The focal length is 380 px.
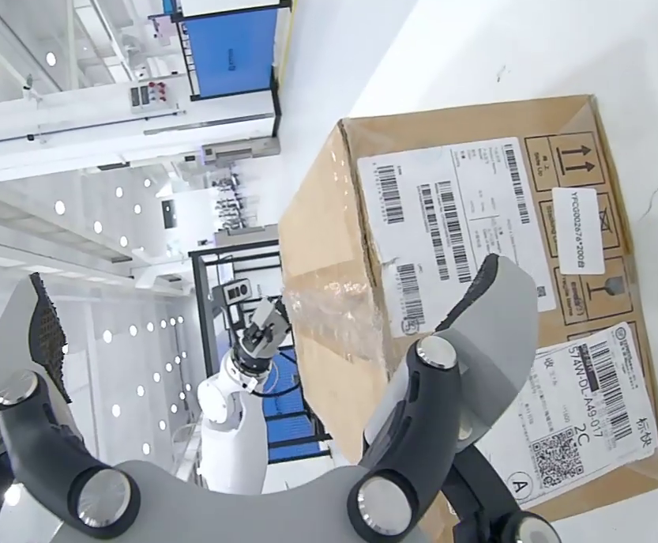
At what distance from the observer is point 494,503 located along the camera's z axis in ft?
0.277

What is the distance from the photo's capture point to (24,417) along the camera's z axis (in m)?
0.063

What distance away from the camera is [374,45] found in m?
2.046

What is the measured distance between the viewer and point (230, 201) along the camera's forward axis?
578.1 centimetres

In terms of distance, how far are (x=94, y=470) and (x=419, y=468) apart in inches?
2.12

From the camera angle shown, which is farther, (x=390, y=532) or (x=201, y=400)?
(x=201, y=400)

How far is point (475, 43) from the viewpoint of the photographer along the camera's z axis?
329 mm

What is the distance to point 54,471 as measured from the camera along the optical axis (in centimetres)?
5.7

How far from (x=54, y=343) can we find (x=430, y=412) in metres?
0.096

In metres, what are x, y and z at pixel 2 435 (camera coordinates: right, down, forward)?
(-0.060, 0.031, 0.061)

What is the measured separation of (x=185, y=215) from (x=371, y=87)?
5.884 metres

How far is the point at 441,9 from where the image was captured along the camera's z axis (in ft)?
1.180

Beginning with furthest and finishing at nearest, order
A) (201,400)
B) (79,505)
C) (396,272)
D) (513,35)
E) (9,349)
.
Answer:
(201,400), (513,35), (396,272), (9,349), (79,505)

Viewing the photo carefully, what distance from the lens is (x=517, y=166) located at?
0.229 metres

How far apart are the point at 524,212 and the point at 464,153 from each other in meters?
0.047

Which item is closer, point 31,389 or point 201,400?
point 31,389

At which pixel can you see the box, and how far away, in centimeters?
[483,216], 22.3 centimeters

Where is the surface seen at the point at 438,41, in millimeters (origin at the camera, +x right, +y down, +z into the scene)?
(109, -230, 378)
